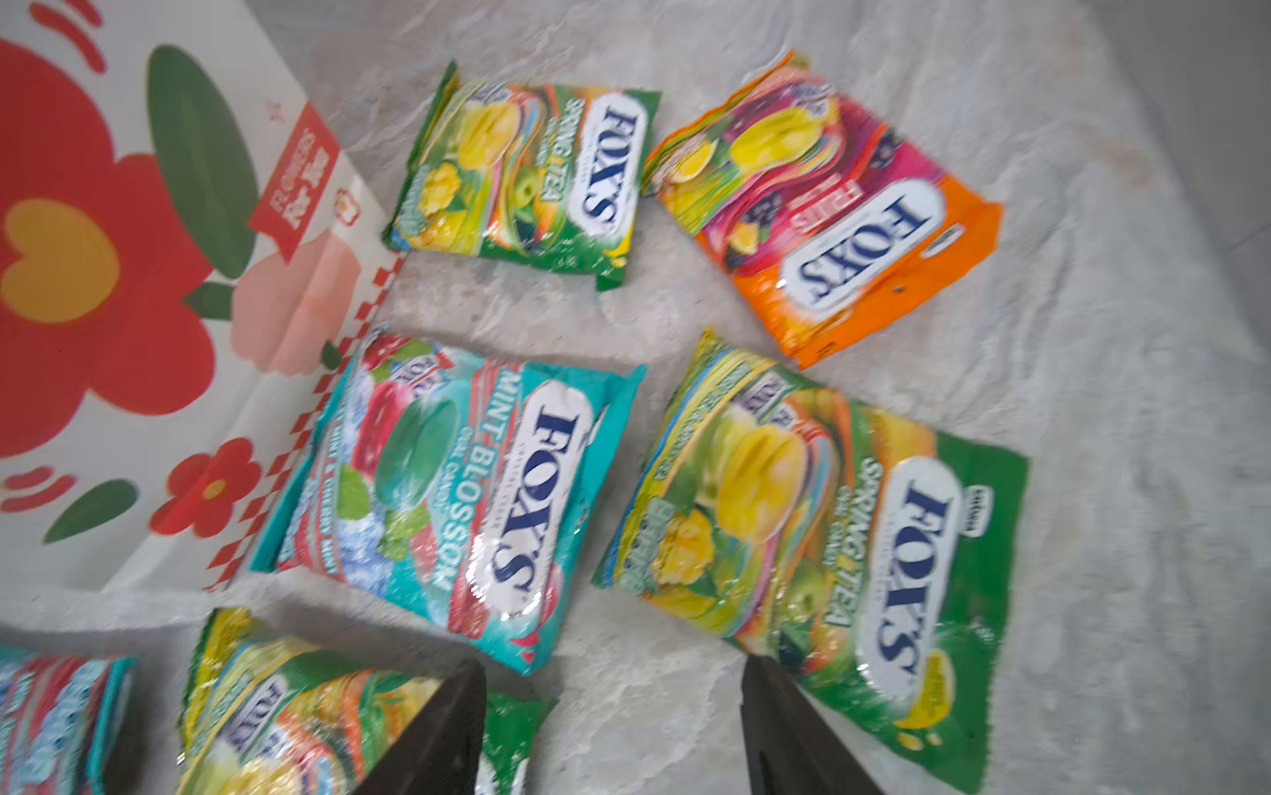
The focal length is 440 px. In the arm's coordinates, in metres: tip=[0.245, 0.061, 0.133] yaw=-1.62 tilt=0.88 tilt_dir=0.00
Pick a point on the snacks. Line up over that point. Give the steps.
Snacks: pixel (467, 495)
Going straight down, the gripper lands at: (622, 656)
Offset right in the picture ≈ -0.065 m
Offset up in the picture ≈ 0.061 m
Picture right, in the arm's axes = (cos(yaw), sin(yaw)) = (cos(-1.62), sin(-1.62)) = (-0.049, -0.999)
Picture up, in the arm's axes = (-sin(yaw), cos(yaw)) = (0.999, -0.049)
Move = offset right · picture right + offset up · picture up = -0.065 · (-0.049, -0.999) + 0.061 · (0.999, -0.049) = (0.064, 0.062) m
Goal = tip + move = (0.245, 0.061) + (0.064, 0.062) = (0.309, 0.123) m
Distance to move = √(0.064² + 0.062²) = 0.089 m
Lined up already (within 0.02 m)? 0.089 ≥ 0.02, so no
